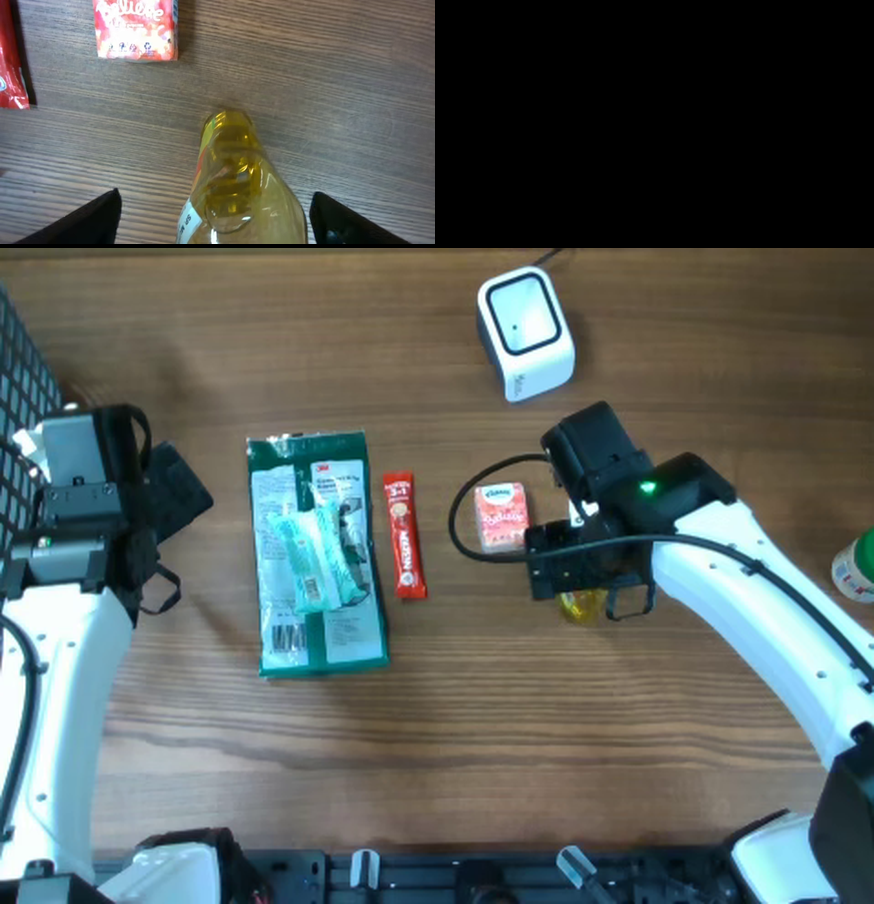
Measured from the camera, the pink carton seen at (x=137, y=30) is 14.7 cm away.
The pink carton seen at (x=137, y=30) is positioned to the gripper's left.
